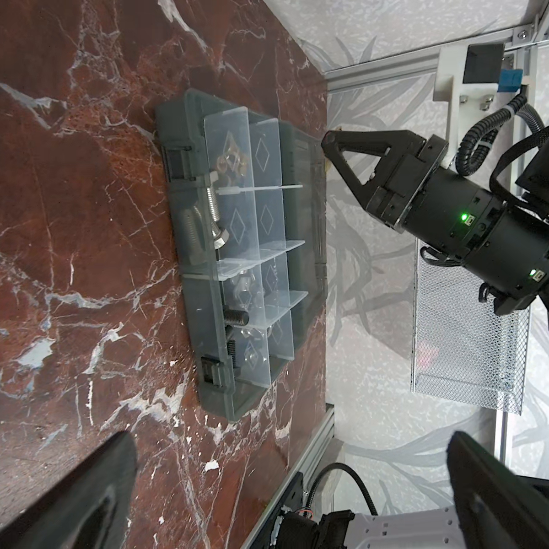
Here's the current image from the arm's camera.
finger-to-dark grey organizer box @ (270,199) gap: 32 centimeters.
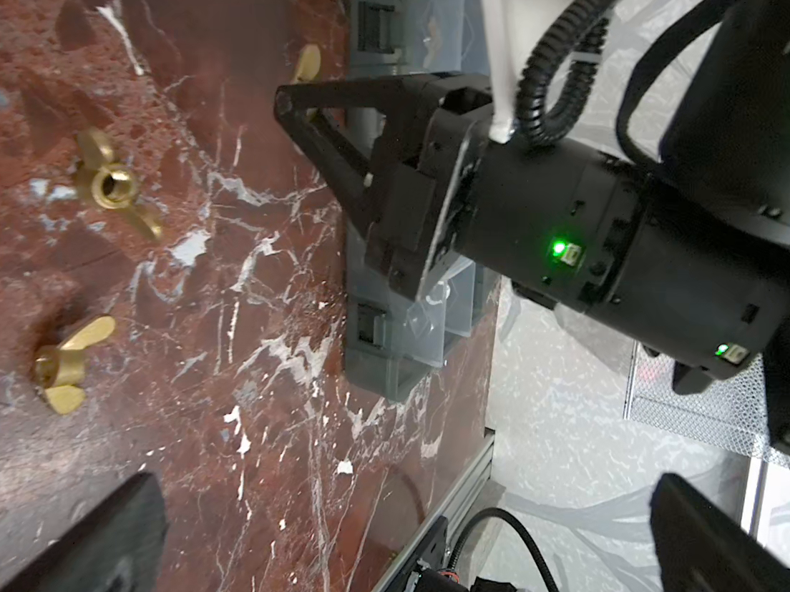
finger-to-brass wing nut @ (59,367) gap: 15 centimeters.
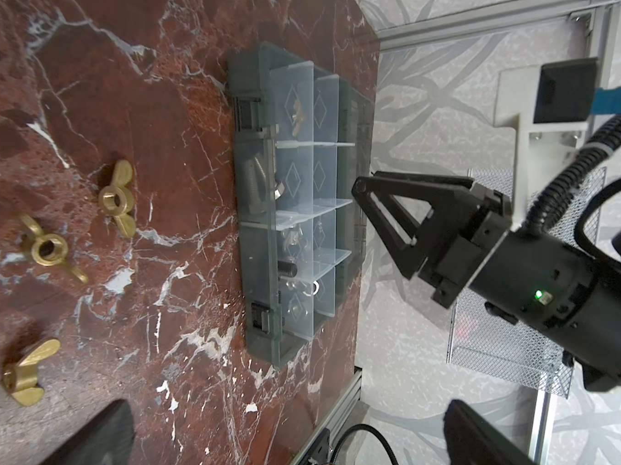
finger-to-brass wing nut @ (20,372) gap: 16 centimeters.
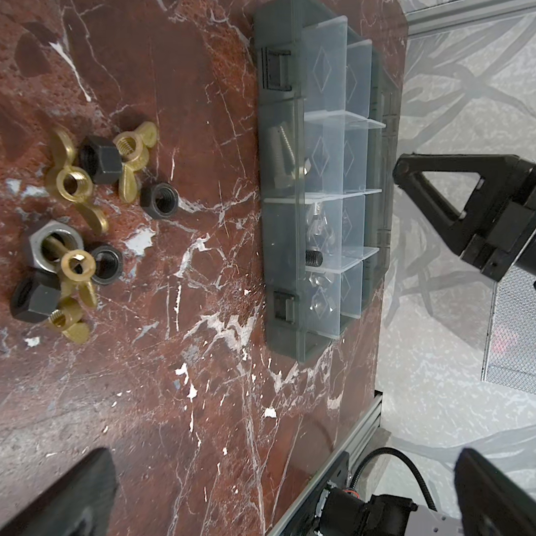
finger-to-grey organizer box @ (327,91) gap: 31 centimeters.
